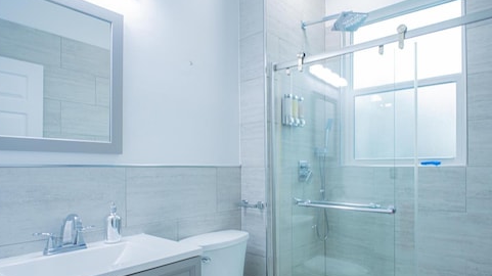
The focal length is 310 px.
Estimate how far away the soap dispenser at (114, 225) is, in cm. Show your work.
Edges: (113, 202), (113, 243)
Physical size ~ 19.4 cm
Size in pixels = 243 - 202 = 41 px
Distance from the camera = focal length * physical size / size in pixels = 310 * 19.4 / 41 = 146.7 cm
